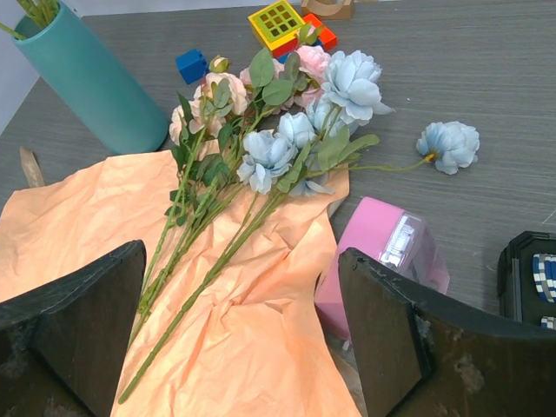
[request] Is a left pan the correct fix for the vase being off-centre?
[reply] yes
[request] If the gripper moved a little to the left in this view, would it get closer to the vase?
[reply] yes
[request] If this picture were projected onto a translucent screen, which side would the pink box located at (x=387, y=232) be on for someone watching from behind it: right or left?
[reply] left
